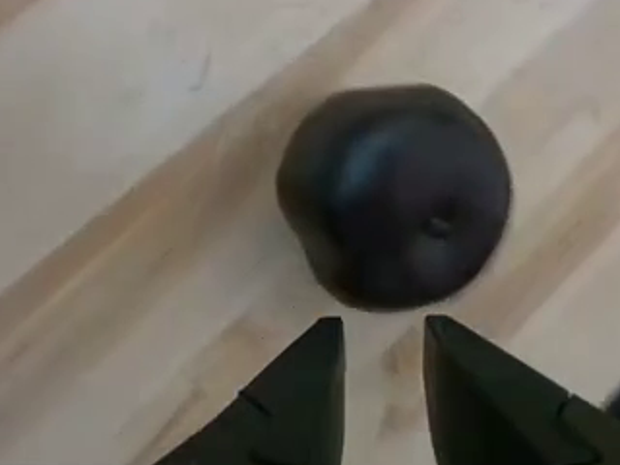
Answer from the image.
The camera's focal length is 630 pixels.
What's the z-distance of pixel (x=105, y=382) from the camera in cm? 16.6
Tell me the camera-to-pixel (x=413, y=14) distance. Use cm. 17.9
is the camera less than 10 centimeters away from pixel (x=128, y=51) no
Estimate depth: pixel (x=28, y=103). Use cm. 14.4
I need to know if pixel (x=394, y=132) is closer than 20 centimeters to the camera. yes
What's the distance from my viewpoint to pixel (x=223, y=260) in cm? 17.2
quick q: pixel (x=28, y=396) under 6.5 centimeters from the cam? no
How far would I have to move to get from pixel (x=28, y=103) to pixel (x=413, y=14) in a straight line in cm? 10.6
